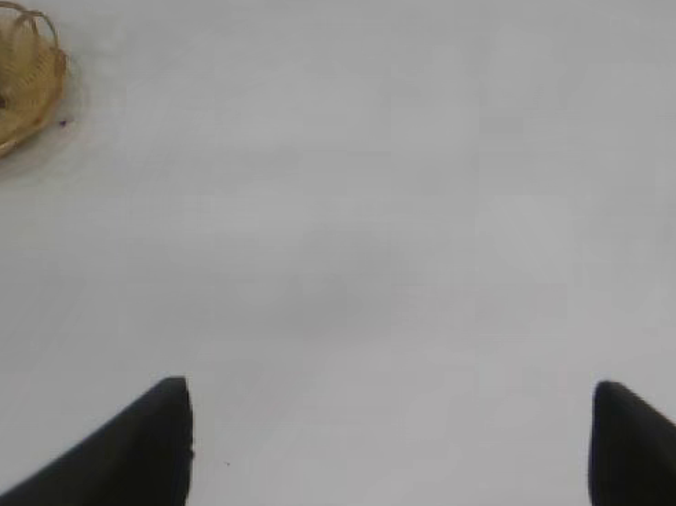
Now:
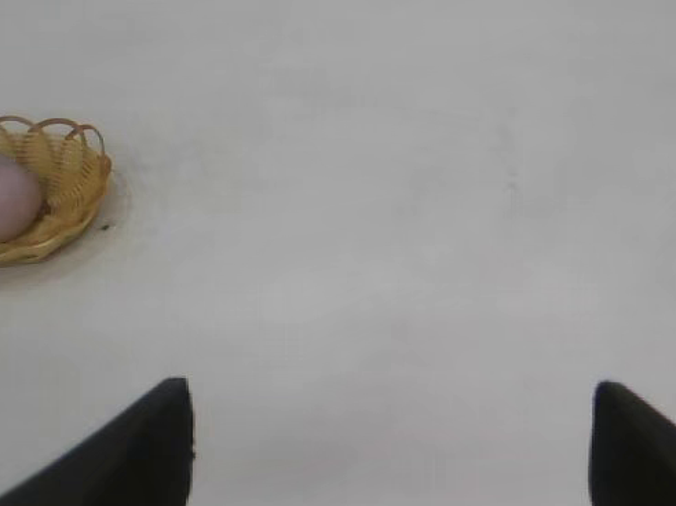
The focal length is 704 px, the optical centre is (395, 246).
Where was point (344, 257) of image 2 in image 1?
[309, 170]
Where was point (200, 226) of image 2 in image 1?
[162, 127]
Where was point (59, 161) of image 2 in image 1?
[10, 48]
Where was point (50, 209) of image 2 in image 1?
[3, 102]
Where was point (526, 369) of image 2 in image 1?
[477, 293]
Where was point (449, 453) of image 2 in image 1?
[401, 371]
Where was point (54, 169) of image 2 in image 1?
[4, 56]
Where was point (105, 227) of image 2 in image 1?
[63, 122]
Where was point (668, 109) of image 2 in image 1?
[643, 19]
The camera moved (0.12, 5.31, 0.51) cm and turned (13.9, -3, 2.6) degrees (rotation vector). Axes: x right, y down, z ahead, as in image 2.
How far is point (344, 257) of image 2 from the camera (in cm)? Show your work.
In image 1: (309, 170)
Lens distortion: small
With the camera's turn undone = (309, 170) rotated by (-13.9, 3, -2.6) degrees = (347, 345)
Shift in y = 345 − 257 = 88 px
Pixels from centre = 345 − 246 = 99 px
Depth = (focal length × move down − pixels from centre × move ahead) ÷ shift = (704 × 5.31 − 99 × 0.51) ÷ 88 = (3738.24 − 50.49) ÷ 88 = 3687.75 ÷ 88 = 41.9 cm
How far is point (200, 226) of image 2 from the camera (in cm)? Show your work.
In image 1: (162, 127)
Lens distortion: small
With the camera's turn undone = (162, 127) rotated by (-13.9, 3, -2.6) degrees = (203, 309)
Shift in y = 309 − 226 = 83 px
Pixels from centre = 309 − 246 = 63 px
Depth = (focal length × move down − pixels from centre × move ahead) ÷ shift = (704 × 5.31 − 63 × 0.51) ÷ 83 = (3738.24 − 32.13) ÷ 83 = 3706.11 ÷ 83 = 44.7 cm
